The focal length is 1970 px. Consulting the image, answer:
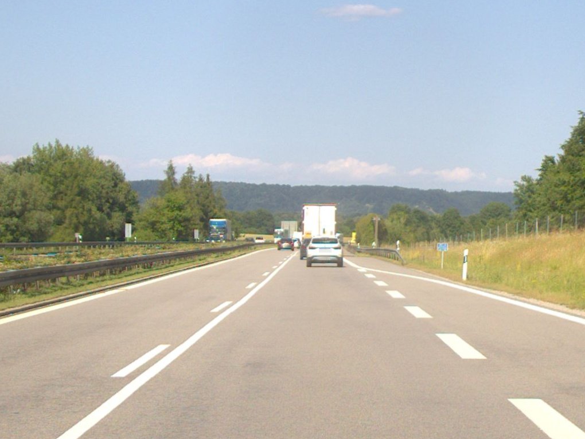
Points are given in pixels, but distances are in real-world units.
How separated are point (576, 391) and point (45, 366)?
21.3 ft

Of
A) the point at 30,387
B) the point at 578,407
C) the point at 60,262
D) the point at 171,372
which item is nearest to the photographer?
the point at 578,407

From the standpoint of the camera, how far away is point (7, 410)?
16.9 m

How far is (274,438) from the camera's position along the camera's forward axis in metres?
14.5

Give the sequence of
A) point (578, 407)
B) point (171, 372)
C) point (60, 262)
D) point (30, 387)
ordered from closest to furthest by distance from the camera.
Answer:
point (578, 407)
point (30, 387)
point (171, 372)
point (60, 262)

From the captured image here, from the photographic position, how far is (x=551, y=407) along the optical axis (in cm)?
1713

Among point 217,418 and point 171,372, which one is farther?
point 171,372

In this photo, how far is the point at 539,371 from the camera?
70.6 ft

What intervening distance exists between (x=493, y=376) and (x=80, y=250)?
38.2 meters

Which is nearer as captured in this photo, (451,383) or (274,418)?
(274,418)

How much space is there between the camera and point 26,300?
38.2 metres

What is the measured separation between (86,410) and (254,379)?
3.71 metres

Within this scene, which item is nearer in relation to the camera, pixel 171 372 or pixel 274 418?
pixel 274 418

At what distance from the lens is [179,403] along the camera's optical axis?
57.2 feet

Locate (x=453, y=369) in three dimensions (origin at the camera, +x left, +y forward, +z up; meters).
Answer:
(-1.80, 21.87, -1.66)

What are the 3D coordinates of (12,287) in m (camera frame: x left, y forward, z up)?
(5.89, 41.62, -1.43)

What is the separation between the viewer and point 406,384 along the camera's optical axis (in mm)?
19414

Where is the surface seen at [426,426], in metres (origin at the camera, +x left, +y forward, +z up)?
(-1.06, 15.53, -1.63)

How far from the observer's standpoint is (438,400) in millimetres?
17866

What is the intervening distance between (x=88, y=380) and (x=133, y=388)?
967 mm

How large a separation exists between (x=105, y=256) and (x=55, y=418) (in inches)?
1627

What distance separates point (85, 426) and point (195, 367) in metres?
6.57

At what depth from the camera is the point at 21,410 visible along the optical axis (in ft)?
55.3
